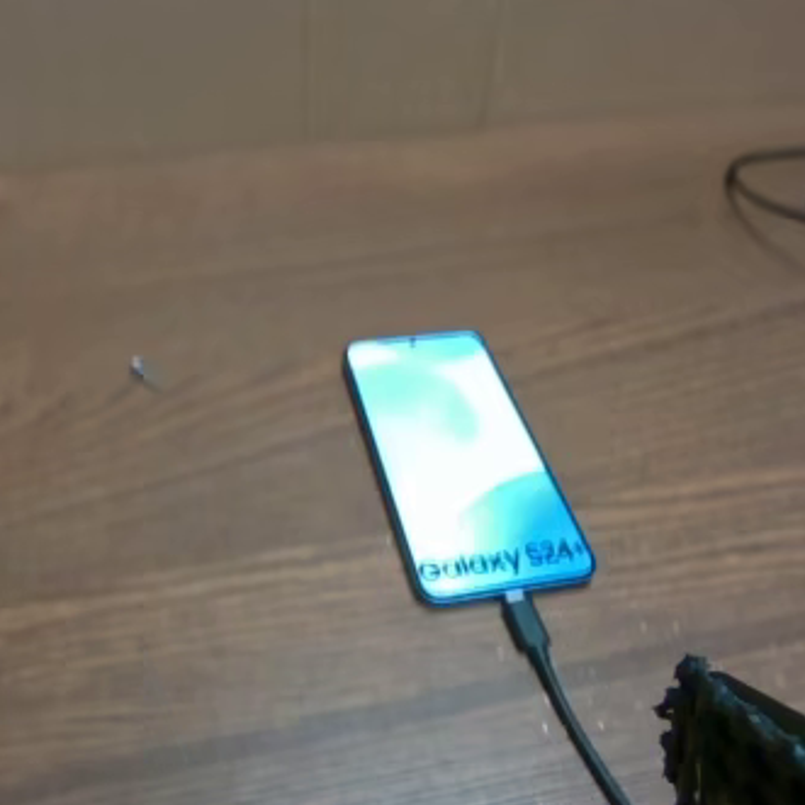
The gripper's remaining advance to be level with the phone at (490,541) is 8 in.
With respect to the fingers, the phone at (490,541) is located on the right.
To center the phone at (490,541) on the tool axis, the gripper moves 3 in to the right and 4 in down.
